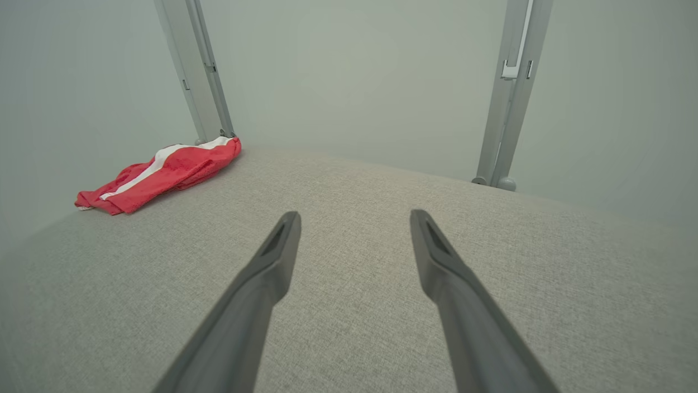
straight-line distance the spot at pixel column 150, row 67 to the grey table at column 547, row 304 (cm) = 116
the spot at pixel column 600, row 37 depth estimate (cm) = 47
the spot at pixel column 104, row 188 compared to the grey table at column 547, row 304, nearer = grey table at column 547, row 304
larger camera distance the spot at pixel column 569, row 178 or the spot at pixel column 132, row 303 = spot at pixel column 569, row 178
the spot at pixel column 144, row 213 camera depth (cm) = 38
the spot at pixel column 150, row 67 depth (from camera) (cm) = 87
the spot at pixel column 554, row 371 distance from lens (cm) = 17
